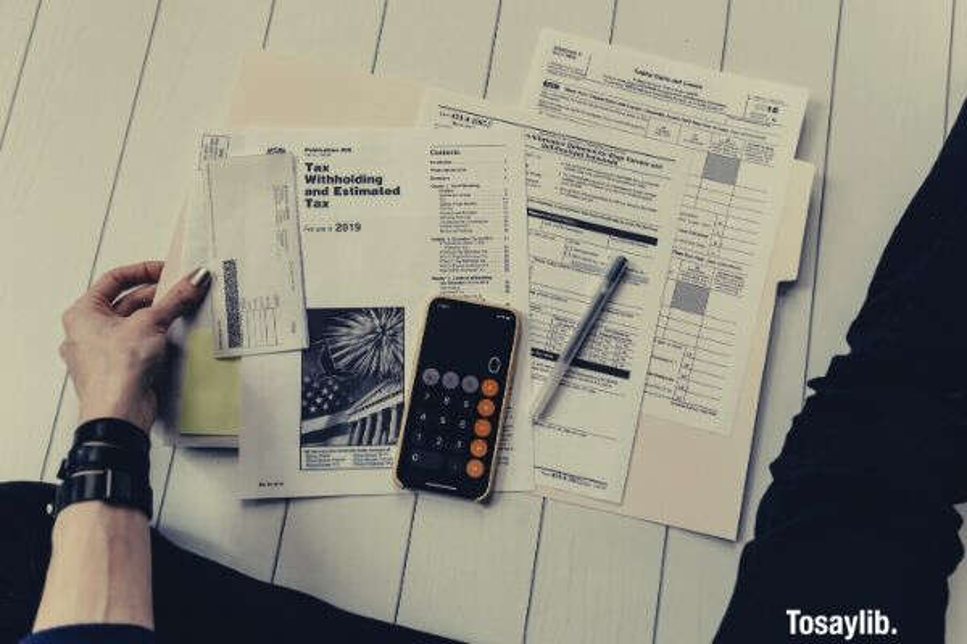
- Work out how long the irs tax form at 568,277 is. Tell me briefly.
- Probably 10.9 in.
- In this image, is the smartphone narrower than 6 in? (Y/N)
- Y.
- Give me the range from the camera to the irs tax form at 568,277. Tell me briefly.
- The camera is 40.2 in from the irs tax form at 568,277.
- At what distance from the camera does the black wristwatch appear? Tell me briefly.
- The depth is 36.7 in.
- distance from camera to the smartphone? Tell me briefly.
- Around 39.5 in.
